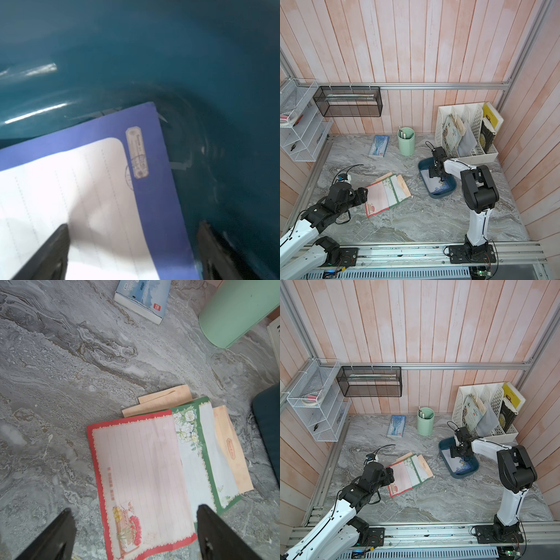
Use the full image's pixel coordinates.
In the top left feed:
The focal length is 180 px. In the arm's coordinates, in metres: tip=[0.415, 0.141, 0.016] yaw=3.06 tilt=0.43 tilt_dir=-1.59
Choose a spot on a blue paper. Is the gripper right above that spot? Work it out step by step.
Blue paper: at (42, 195)
Spot straight below the gripper: (137, 233)
Offset right in the picture ≈ -0.047 m
Offset up in the picture ≈ 0.020 m
Picture right, in the arm's axes = (cos(yaw), sin(yaw)) = (cos(3.06), sin(3.06)) = (-0.997, 0.082)
Picture up, in the arm's axes = (-sin(yaw), cos(yaw)) = (-0.082, -0.997)
Move = offset right × picture right + offset up × picture up = -0.047 × (-0.997, 0.082) + 0.020 × (-0.082, -0.997) = (0.045, -0.024) m
Target = tip + move = (0.415, 0.141) + (0.045, -0.024) = (0.460, 0.117) m
Distance to move = √(0.045² + (-0.024)²) = 0.051 m
Lined up (within 0.02 m)? 0.051 ≥ 0.02, so no
